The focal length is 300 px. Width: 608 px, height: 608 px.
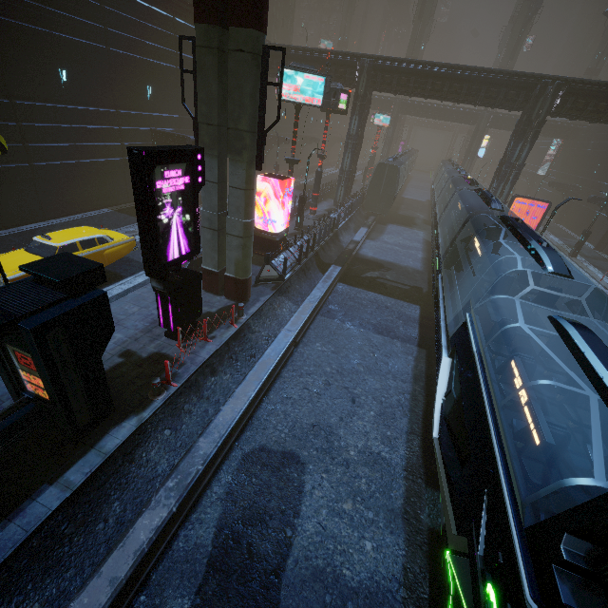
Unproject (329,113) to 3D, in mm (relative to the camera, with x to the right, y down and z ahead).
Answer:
(1850, -14000, 22344)

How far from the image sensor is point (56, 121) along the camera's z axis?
1672 centimetres

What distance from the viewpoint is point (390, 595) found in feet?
21.3

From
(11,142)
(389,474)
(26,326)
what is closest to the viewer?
(26,326)

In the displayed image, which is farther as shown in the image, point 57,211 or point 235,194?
point 57,211

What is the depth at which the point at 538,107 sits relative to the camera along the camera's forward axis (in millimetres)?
22641

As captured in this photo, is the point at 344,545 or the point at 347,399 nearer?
the point at 344,545

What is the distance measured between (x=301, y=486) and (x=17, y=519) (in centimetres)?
592

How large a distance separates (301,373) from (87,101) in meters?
20.5

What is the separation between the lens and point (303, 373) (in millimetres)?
11711

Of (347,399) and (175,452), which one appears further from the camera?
(347,399)

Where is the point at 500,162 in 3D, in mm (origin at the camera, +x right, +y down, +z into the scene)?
(17393, -12508, 26953)

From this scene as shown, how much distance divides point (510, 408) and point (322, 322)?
9.28 metres

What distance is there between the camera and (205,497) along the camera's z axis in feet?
24.8

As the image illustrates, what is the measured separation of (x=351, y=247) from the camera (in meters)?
22.5

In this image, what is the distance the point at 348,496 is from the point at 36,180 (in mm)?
21780

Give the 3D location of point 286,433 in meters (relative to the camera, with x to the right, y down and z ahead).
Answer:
(-0.54, 4.01, 9.41)

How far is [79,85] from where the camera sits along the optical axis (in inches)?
685

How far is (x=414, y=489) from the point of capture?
27.9ft

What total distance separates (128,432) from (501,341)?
9.61 m

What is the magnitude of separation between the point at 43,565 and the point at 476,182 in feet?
85.8

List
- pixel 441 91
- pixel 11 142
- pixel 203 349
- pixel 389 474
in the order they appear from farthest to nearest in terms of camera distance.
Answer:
pixel 441 91
pixel 11 142
pixel 203 349
pixel 389 474

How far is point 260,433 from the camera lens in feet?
30.5
